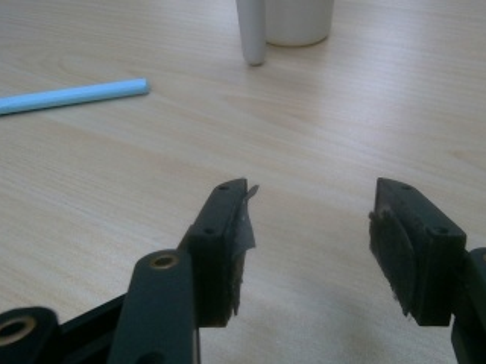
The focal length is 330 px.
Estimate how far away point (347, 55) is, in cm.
26.3
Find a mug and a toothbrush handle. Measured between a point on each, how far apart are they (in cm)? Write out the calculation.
Mug: pixel (290, 23), depth ~ 25.6 cm
Toothbrush handle: pixel (254, 40), depth ~ 23.4 cm
Difference across the image ~ 3.5 cm
Depth difference = 25.6 - 23.4 = 2.2 cm
Distance = sqrt(difference across the image**2 + depth difference**2) = sqrt(3.5**2 + 2.2**2) = 4.1 cm
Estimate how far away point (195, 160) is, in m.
0.181
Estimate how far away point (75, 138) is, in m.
0.195
